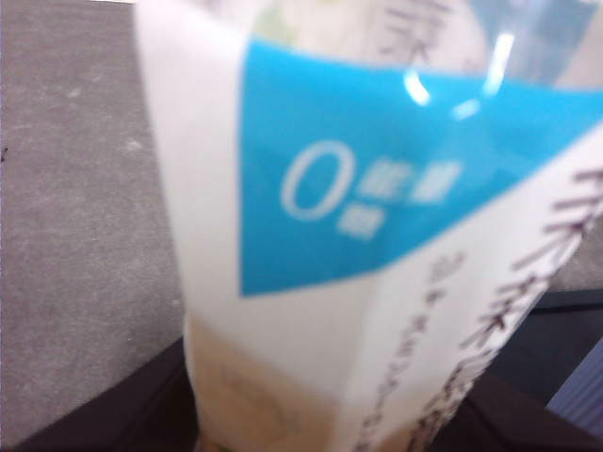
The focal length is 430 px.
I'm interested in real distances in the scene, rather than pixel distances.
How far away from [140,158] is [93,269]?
95mm

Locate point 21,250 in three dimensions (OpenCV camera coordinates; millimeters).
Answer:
(-147, 12, 220)

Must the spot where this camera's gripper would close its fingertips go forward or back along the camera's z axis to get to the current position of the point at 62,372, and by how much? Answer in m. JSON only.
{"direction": "forward", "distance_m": 0.056}

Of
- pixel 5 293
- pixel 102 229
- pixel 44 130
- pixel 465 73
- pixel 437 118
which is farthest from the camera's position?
pixel 44 130

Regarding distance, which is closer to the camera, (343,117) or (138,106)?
(343,117)

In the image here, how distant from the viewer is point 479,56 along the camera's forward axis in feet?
0.361

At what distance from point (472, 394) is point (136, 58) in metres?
0.396

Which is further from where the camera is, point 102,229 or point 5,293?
point 102,229

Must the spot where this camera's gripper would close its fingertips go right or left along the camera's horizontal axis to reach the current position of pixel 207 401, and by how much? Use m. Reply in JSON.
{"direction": "left", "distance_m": 0.018}

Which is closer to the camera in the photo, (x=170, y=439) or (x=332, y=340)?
(x=332, y=340)

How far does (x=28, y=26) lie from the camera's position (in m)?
0.397

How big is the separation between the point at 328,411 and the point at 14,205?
24.8 centimetres

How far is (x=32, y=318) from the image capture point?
19.4cm

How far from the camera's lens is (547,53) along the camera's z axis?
0.366ft

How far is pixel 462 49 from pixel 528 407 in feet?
0.271

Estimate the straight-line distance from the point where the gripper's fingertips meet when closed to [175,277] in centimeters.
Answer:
12.0

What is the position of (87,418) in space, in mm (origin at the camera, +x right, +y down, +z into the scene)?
(-39, 34, 75)

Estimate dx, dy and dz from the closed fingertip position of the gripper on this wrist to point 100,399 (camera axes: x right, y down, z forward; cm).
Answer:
(-4.0, 0.3, -4.2)

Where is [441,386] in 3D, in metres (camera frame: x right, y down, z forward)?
(0.020, 0.024, 0.065)

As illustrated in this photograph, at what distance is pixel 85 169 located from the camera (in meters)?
0.270

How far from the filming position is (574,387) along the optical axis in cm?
14.5

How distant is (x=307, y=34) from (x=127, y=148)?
240 mm

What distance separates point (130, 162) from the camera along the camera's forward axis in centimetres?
28.0

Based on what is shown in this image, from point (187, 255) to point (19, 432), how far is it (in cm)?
15.5

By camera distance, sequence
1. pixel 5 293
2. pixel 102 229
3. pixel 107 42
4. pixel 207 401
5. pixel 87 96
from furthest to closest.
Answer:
pixel 107 42, pixel 87 96, pixel 102 229, pixel 5 293, pixel 207 401

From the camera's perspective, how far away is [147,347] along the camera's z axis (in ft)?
0.632

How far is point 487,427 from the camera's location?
0.072 meters
